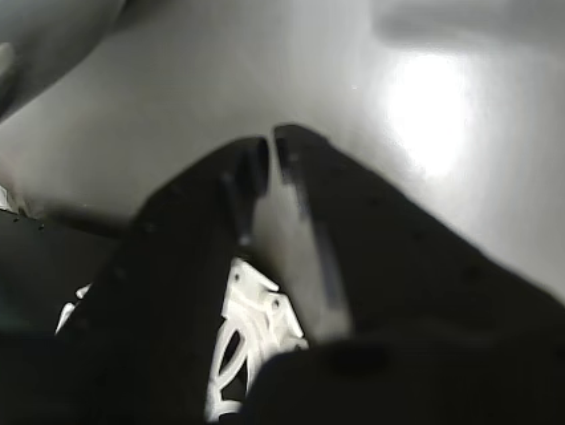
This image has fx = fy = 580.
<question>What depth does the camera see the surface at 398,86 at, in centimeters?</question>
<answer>approximately 13.9 cm</answer>
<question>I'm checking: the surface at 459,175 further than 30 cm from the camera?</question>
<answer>nope</answer>
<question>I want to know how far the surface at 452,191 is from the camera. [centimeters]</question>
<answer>approximately 14.9 cm</answer>
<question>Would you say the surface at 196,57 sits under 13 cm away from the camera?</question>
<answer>nope</answer>
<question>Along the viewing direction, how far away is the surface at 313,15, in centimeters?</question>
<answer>approximately 14.0 cm</answer>
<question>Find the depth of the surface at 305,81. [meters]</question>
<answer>approximately 0.156 m</answer>
